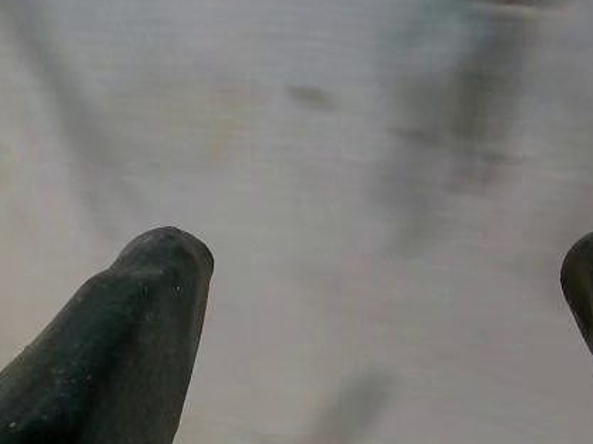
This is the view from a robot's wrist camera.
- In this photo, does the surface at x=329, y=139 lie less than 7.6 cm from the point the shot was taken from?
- No
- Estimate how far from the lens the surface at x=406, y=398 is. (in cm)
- 20.1 cm
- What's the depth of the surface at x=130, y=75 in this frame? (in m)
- 0.206 m
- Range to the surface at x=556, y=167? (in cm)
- 13.0 cm
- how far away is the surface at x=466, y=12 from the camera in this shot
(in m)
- 0.124 m
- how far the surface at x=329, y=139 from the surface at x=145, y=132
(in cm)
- 8.0 cm
